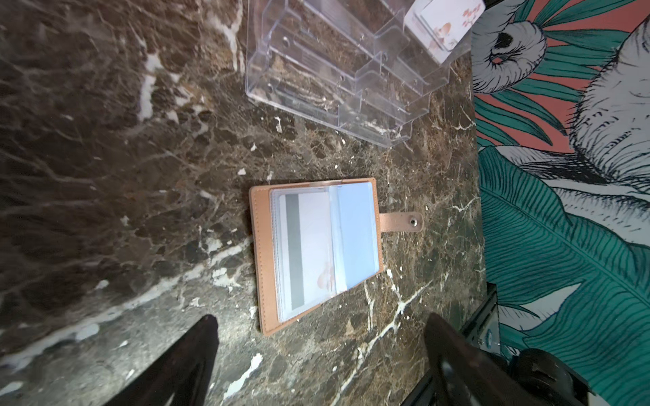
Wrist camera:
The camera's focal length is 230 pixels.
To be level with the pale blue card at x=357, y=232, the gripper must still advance 134 mm.
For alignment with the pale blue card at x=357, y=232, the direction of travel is right.
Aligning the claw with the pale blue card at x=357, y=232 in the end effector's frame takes 43 mm right and 50 mm down.
